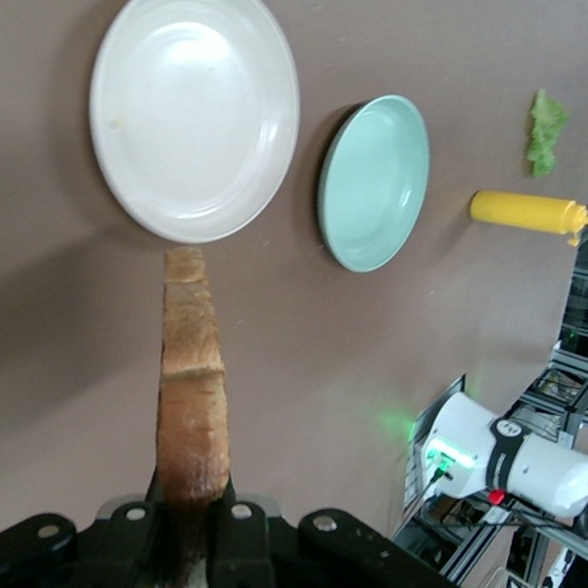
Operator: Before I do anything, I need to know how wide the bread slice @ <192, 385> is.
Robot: about 1.7 centimeters
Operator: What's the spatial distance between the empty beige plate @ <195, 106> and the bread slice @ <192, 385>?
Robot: about 31.6 centimeters
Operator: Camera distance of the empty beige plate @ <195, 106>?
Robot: about 39.7 centimeters
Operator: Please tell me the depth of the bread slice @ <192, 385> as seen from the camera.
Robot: about 13.3 centimeters
